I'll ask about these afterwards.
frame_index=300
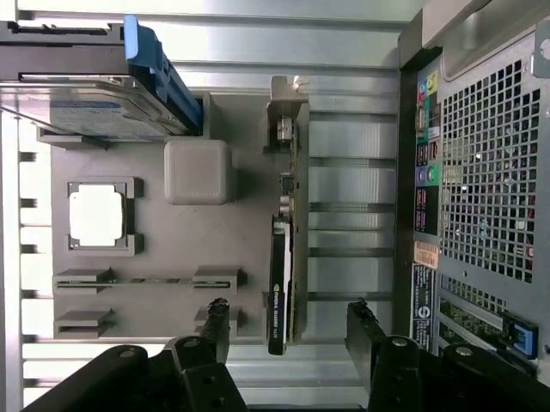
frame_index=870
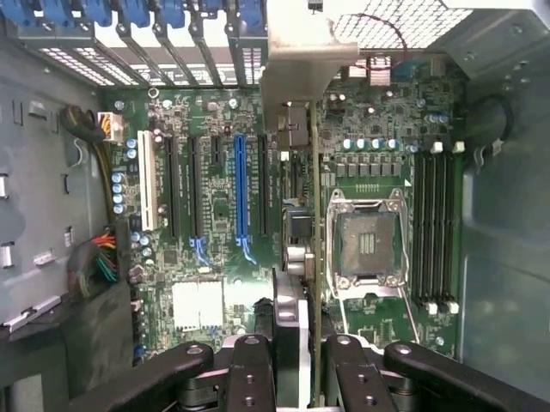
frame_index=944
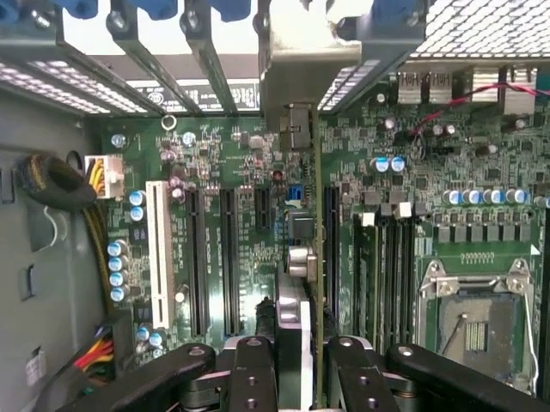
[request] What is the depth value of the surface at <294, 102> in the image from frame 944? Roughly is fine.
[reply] 120 millimeters.
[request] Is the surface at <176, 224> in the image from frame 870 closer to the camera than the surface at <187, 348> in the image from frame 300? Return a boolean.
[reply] False
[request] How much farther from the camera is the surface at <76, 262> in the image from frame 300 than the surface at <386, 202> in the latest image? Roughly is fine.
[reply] 77 millimeters.
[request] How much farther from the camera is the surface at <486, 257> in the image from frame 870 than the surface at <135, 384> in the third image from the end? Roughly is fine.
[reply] 195 millimeters.
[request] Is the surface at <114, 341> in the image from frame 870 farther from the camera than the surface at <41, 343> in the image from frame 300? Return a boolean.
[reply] False
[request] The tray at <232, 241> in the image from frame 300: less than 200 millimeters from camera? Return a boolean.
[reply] False
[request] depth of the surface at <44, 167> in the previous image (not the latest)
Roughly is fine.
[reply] 222 millimeters.
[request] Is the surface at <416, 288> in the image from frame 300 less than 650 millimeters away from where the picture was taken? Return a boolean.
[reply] True
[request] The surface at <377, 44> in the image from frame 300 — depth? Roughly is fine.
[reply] 293 millimeters.
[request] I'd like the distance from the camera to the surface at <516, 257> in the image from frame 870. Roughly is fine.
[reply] 250 millimeters.
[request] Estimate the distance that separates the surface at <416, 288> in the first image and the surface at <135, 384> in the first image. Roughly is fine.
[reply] 252 millimeters.
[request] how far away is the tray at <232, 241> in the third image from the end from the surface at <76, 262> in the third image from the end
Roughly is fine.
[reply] 133 millimeters.
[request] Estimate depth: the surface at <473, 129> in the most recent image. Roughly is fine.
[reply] 207 millimeters.
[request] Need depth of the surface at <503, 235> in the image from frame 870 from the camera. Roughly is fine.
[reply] 265 millimeters.
